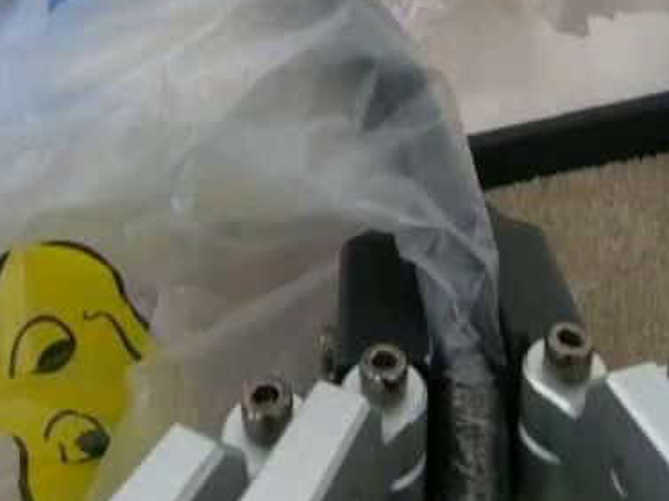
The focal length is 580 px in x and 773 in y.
- pixel (431, 16) depth value (metres): 0.394
- viewer distance to pixel (24, 467) (metres): 0.161
- camera range to pixel (95, 349) (metres): 0.160
- less depth (pixel (335, 437) vs pixel (548, 135)): pixel (335, 437)
- pixel (160, 473) observed depth (metres): 0.074
- straight-line distance pixel (160, 473) to pixel (548, 135) (metres): 0.484
- camera-to-pixel (387, 496) distance (metres): 0.084
- straight-line distance pixel (24, 467) to pixel (387, 496) (metres): 0.120
